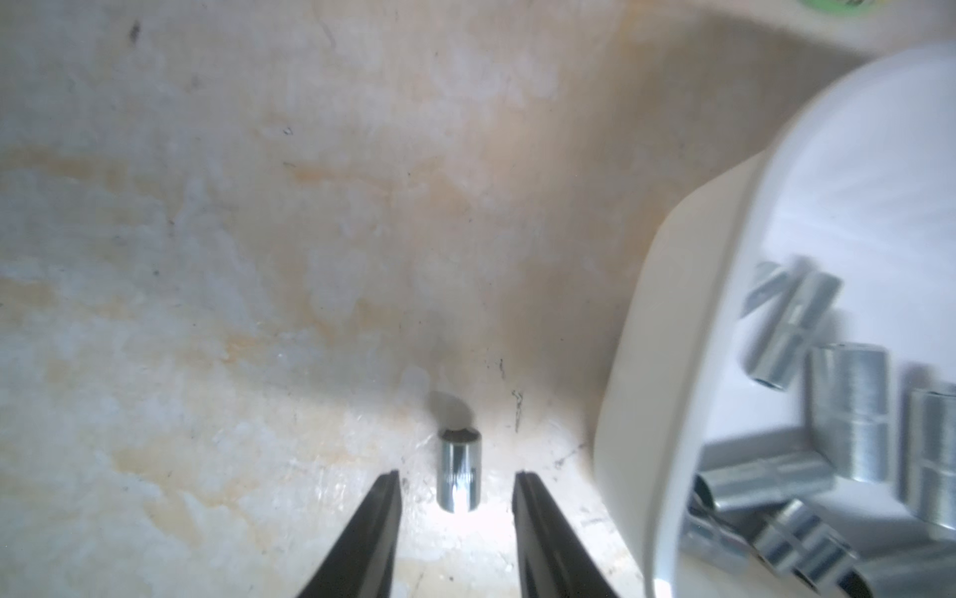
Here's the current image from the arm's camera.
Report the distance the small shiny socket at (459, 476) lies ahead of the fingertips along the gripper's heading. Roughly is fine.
0.02 metres
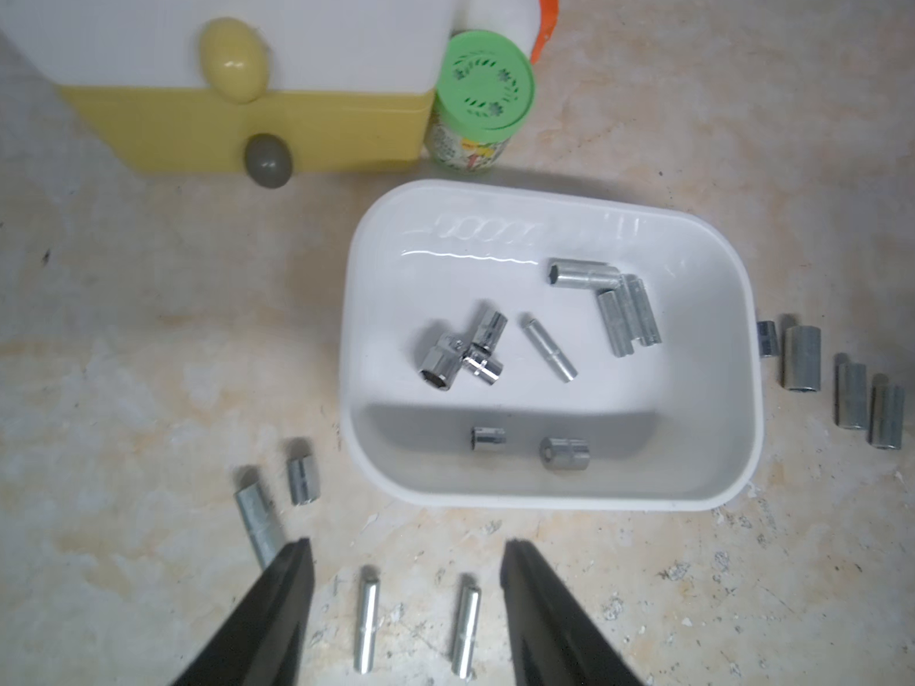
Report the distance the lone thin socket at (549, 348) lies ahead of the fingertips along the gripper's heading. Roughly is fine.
0.18 metres
